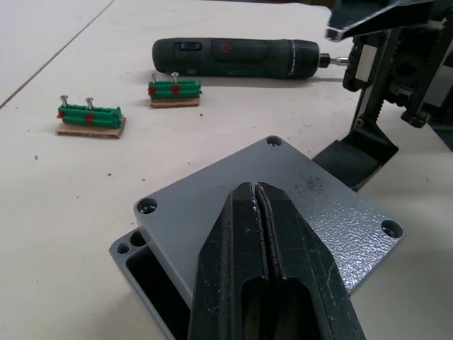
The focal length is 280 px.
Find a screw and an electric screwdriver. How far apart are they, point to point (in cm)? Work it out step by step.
Screw: pixel (64, 97), depth ≈ 20.6 cm
Electric screwdriver: pixel (203, 57), depth ≈ 26.9 cm
Offset in the image plane ≈ 11.3 cm
Depth offset = 26.9 - 20.6 = 6.3 cm
Total distance = sqrt(offset in the image plane^2 + depth offset^2) = sqrt(11.3^2 + 6.3^2) = 12.9 cm
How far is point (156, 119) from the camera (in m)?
0.234
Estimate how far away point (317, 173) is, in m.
0.123
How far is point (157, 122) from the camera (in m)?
0.230
